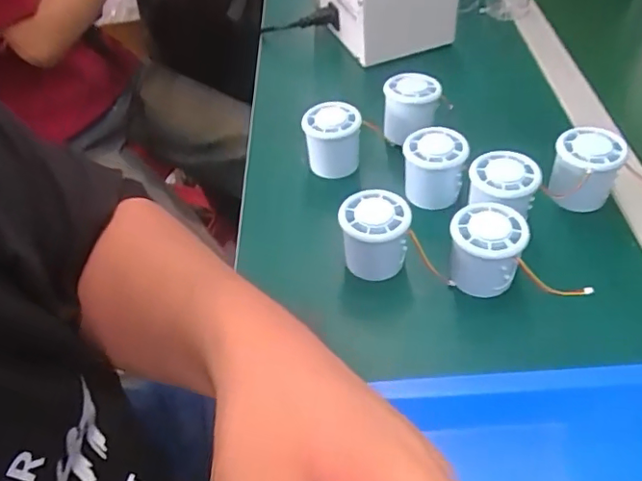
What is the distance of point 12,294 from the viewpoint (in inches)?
10.37

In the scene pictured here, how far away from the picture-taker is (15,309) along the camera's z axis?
26.3cm

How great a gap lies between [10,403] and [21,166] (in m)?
0.116

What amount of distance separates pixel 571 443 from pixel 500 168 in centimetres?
22.2

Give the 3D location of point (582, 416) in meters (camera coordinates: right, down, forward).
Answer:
(0.171, 0.114, 0.361)

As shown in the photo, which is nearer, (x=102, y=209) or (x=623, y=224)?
(x=102, y=209)

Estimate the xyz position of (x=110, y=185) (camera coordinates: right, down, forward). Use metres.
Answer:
(-0.138, -0.036, 0.362)

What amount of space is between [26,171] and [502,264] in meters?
0.322

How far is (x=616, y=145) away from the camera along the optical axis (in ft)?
1.578

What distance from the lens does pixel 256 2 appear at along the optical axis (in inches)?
37.59

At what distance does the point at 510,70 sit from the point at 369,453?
572 mm

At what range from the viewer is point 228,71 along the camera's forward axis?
1.042 m

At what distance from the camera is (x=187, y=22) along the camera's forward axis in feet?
3.332

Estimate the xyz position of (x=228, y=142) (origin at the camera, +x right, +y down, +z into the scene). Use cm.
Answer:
(-17.1, -18.1, 102.7)

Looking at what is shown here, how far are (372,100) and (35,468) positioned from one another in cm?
56.8

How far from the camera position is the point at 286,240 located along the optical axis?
688mm

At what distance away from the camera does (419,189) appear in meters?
0.515

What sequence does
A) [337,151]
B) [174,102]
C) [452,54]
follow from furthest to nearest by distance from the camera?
[174,102], [452,54], [337,151]

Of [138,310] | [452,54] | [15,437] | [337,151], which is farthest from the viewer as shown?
[452,54]

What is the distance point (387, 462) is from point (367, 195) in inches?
11.65

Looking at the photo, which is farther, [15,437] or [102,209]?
[102,209]

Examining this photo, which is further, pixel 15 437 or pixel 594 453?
pixel 594 453

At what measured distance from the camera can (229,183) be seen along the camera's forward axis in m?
1.046
